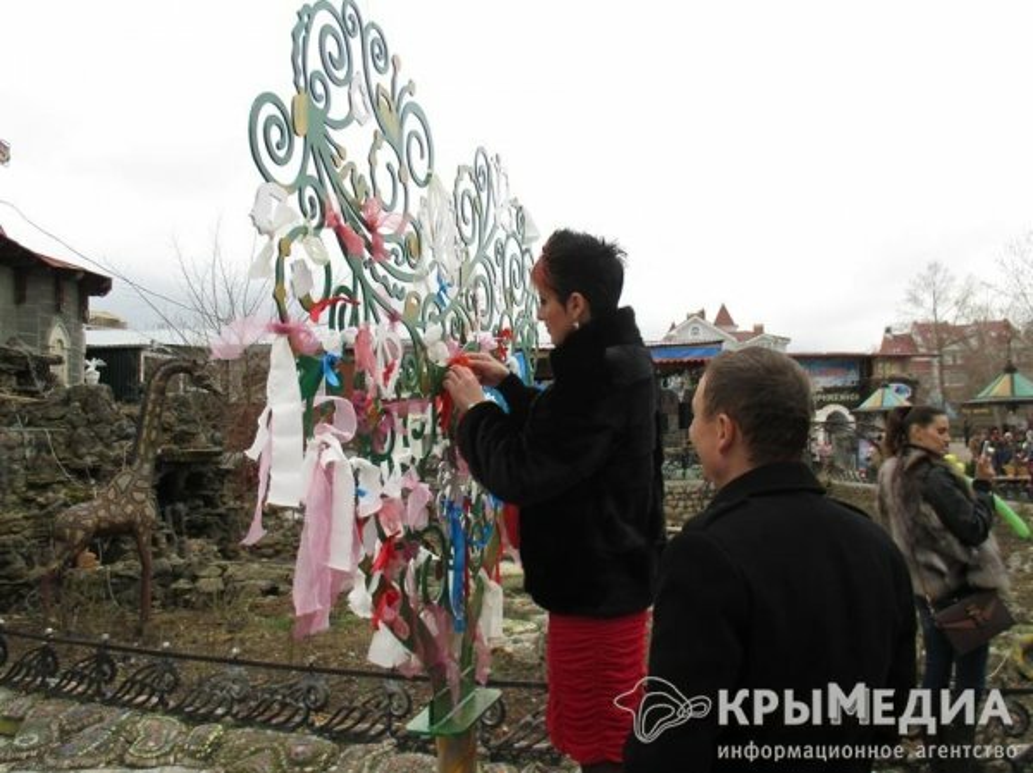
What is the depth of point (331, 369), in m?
1.76
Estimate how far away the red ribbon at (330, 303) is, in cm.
176.0
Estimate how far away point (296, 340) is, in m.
1.66
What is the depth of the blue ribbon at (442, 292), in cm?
227.9
